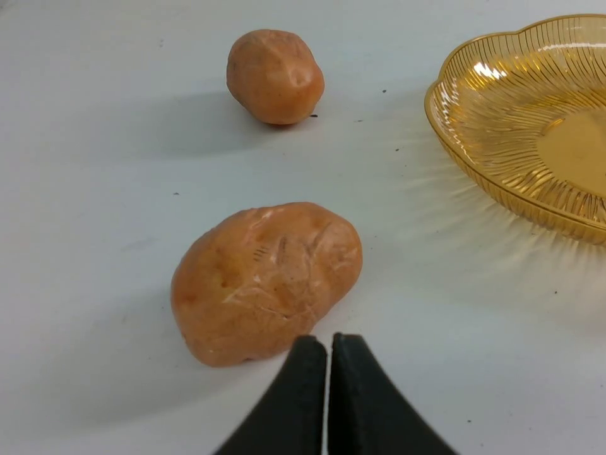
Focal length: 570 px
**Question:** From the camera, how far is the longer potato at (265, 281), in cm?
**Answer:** 22.9 centimeters, roughly.

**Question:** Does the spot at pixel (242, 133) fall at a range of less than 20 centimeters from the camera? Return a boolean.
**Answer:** false

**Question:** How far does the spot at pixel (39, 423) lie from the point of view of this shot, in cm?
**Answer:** The spot at pixel (39, 423) sits about 25.5 centimeters away.

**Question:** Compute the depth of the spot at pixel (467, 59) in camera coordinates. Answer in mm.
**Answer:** I'd estimate 402 millimeters.

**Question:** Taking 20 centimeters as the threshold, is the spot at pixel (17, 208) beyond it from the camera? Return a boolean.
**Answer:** true

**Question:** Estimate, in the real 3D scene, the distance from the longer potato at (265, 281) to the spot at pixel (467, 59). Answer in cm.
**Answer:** Estimated: 25.8 centimeters.

